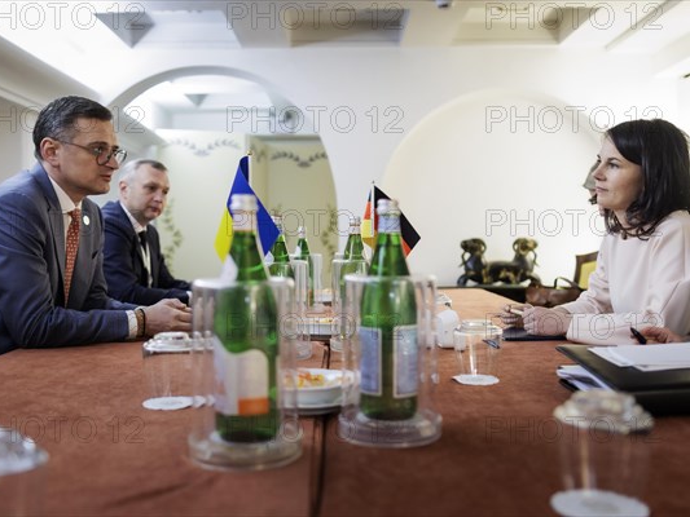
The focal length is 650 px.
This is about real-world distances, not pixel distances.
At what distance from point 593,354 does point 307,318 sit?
940mm

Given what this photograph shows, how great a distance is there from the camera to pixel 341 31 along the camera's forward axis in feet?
18.1

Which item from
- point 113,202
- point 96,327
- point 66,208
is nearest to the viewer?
point 96,327

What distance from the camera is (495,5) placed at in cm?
460

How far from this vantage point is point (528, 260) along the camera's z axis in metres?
5.64

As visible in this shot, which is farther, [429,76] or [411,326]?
[429,76]

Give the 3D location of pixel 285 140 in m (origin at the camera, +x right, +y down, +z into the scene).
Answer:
(-0.86, -1.71, 9.38)

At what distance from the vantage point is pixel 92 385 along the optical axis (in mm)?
1255

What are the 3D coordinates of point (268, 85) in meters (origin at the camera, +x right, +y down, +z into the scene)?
(-0.65, -1.48, 5.57)

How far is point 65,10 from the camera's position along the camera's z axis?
491 cm

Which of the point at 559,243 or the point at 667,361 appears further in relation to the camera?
the point at 559,243

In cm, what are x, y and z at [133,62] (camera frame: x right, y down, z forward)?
(-178, -166, 552)

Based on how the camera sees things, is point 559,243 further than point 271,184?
No

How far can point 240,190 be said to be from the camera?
151 centimetres

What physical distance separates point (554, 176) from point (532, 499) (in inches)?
223

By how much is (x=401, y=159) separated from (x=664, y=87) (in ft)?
7.65

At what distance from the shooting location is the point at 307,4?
461cm

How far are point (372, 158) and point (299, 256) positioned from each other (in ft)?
10.8

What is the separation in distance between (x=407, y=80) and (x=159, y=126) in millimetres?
4433

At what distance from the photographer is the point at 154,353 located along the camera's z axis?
3.75 ft

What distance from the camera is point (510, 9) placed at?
4.84 meters

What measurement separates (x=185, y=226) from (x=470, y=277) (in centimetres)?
448

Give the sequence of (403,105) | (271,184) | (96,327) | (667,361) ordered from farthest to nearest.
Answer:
1. (271,184)
2. (403,105)
3. (96,327)
4. (667,361)
